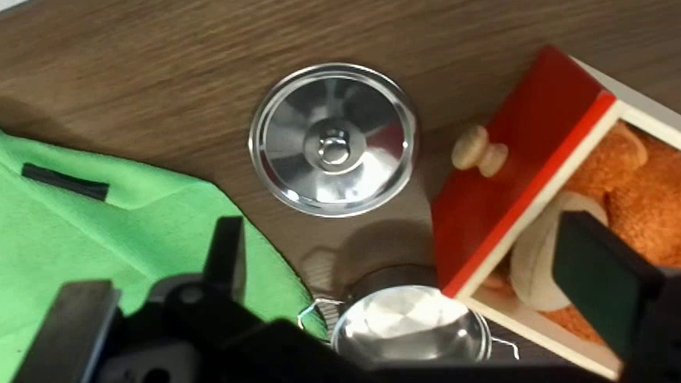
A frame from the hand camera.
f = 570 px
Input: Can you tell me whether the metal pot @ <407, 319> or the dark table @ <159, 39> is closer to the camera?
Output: dark table
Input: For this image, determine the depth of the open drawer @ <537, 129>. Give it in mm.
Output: 259
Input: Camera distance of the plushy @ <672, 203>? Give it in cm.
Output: 27.1
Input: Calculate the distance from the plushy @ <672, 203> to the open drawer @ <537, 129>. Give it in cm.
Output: 7.3
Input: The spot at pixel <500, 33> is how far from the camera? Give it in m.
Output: 0.303
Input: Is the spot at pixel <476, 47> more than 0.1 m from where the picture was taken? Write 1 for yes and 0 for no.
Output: 1
